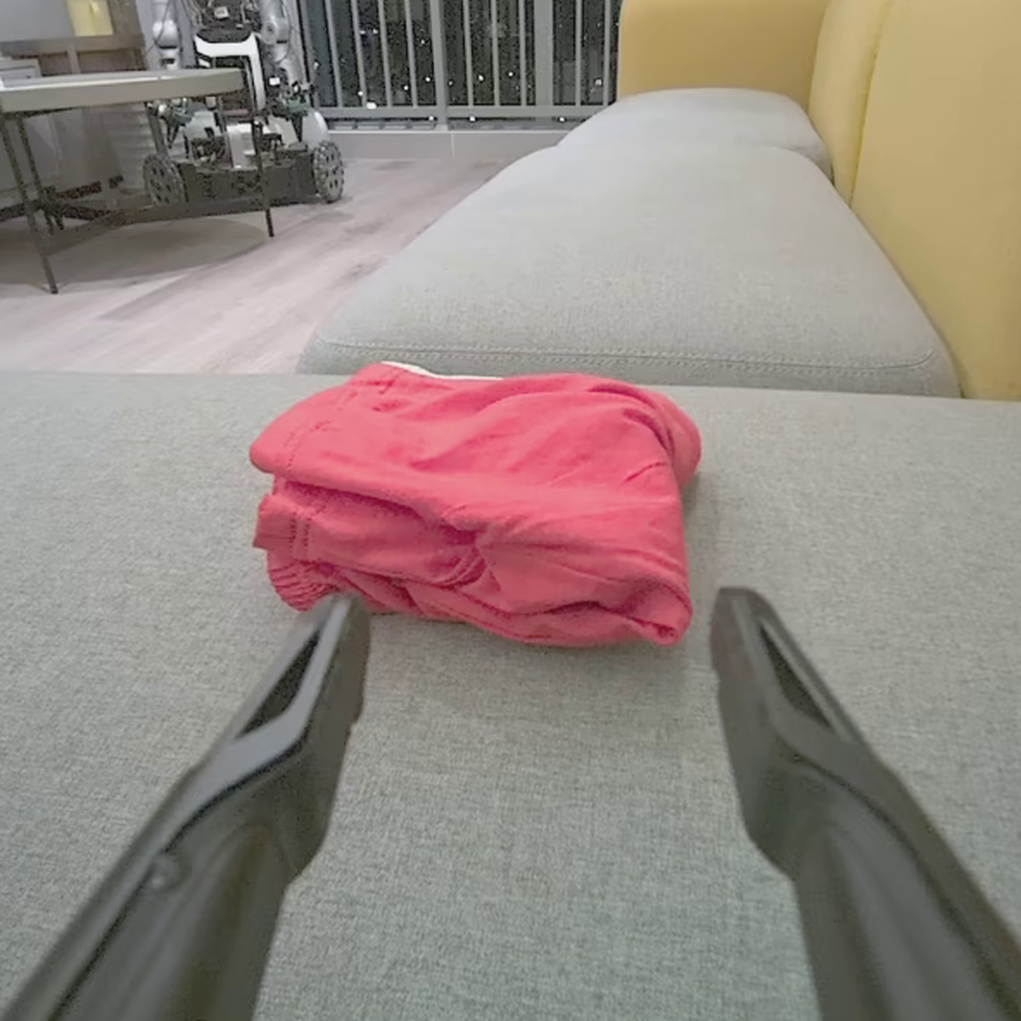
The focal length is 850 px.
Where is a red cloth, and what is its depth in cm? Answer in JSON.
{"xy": [474, 494], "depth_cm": 27.0}
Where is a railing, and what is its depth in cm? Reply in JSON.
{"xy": [434, 37], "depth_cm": 385.8}
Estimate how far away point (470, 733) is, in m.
0.260
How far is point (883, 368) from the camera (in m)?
0.665
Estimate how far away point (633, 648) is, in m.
0.285
